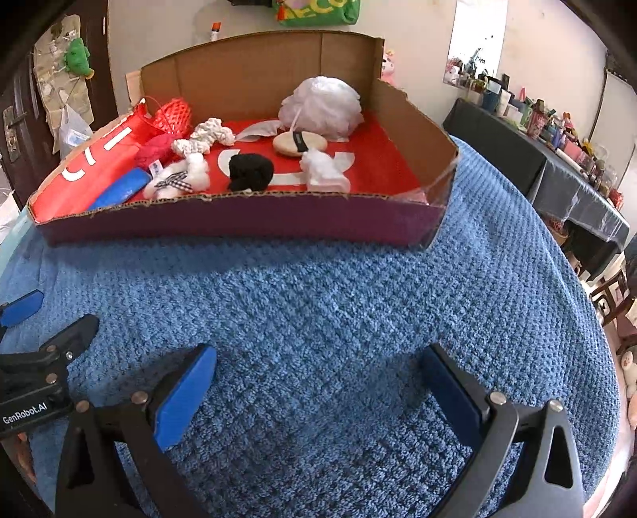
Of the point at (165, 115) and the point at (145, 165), the point at (165, 115) is higher.
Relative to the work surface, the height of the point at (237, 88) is 2 in.
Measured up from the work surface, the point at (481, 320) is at 0 in.
